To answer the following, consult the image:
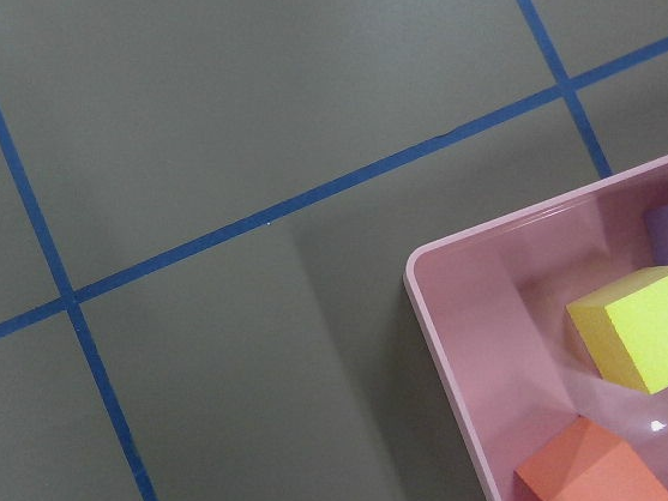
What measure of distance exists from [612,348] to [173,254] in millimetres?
312

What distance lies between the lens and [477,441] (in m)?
0.317

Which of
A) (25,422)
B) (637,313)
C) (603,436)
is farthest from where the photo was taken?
(25,422)

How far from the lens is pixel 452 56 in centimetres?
42.2

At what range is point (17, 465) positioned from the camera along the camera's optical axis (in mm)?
406

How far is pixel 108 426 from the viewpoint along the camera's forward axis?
16.05 inches

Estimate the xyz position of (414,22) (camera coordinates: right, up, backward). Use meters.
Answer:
(0.060, 0.172, -0.423)

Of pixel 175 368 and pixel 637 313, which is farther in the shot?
pixel 175 368

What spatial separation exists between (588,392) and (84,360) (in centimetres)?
37.1

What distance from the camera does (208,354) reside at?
411 millimetres

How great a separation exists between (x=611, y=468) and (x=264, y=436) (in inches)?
9.19

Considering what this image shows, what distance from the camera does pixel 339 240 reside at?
0.415m

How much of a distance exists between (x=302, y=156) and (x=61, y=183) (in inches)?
7.21

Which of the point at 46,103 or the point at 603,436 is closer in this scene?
the point at 603,436

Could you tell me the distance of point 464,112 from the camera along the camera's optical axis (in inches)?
16.54

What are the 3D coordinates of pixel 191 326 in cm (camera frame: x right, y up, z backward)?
(-10.6, -5.7, -41.1)

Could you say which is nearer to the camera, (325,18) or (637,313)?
(637,313)

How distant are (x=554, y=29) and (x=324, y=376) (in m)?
0.312

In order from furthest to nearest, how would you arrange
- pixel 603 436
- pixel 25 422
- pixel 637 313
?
pixel 25 422, pixel 603 436, pixel 637 313

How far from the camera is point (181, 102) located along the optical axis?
1.376ft

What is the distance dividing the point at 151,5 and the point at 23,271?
0.735 ft

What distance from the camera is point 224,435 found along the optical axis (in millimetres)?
408

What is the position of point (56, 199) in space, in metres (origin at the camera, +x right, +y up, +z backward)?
(-0.209, 0.038, -0.416)
